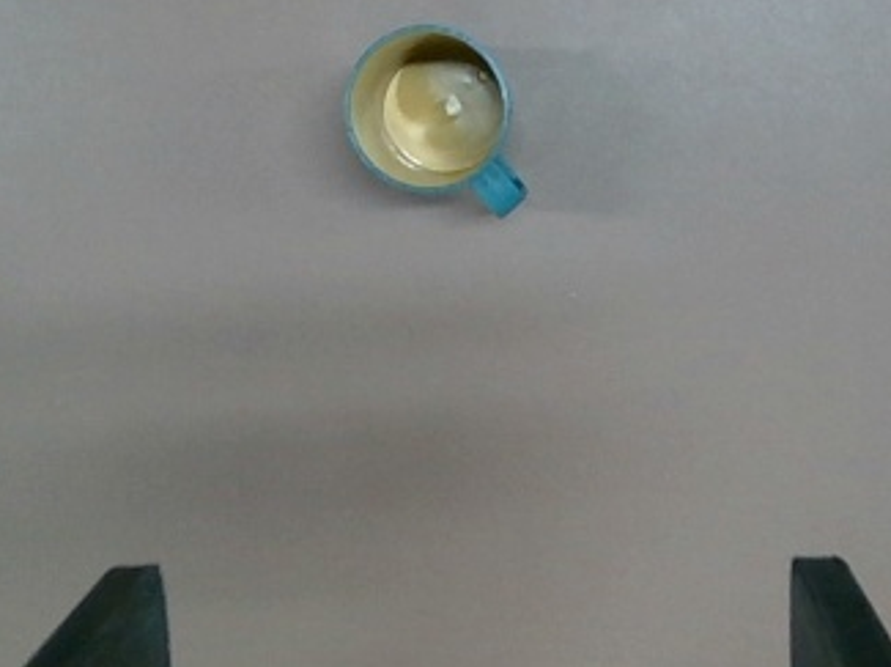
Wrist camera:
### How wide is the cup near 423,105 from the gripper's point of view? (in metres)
0.094 meters

